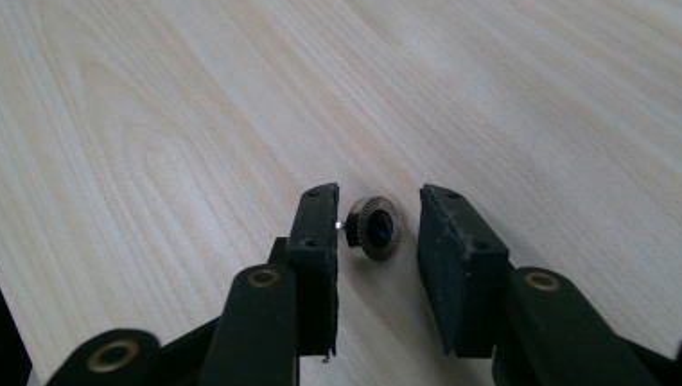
<question>Tell me how far into the scene the wooden table at x=142, y=106 sits, measured from the camera. Report lengths in centimetres. No need to be exact.</question>
<answer>15 centimetres</answer>
<question>Give me the range from the camera to the point at x=259, y=72. Report lengths in centimetres. No need to be exact.</question>
<answer>14 centimetres</answer>
<question>Determine whether the point at x=512, y=178 or the point at x=92, y=131 is closer to the camera.</question>
<answer>the point at x=512, y=178</answer>
<question>What distance separates the point at x=139, y=194 from the wooden table at x=142, y=106? Report lengths in centimetres. No need to be exact.</question>
<answer>3 centimetres</answer>
<question>Camera-wise, the point at x=503, y=372 or the point at x=370, y=101, which is closer?</question>
<answer>the point at x=503, y=372</answer>
<question>Say the depth of the point at x=139, y=194. Report lengths in centimetres. No need to be exact.</question>
<answer>14 centimetres</answer>
<question>i need the depth for the point at x=679, y=115
Report lengths in centimetres. No need to be exact.</question>
<answer>11 centimetres</answer>
